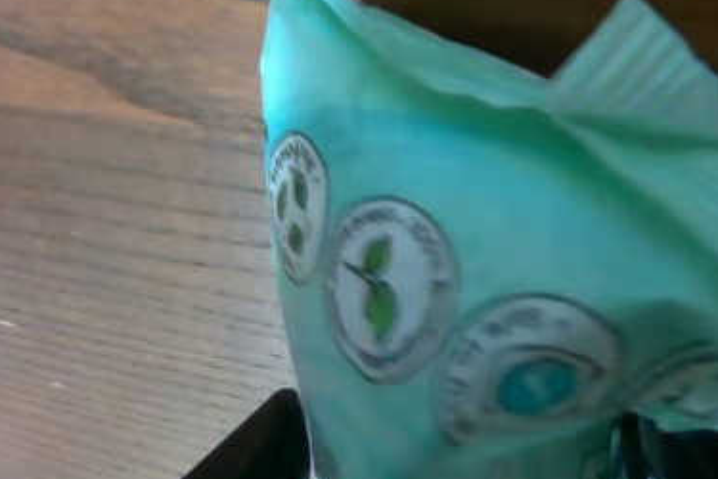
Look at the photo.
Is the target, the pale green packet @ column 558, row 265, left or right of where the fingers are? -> My answer: right.
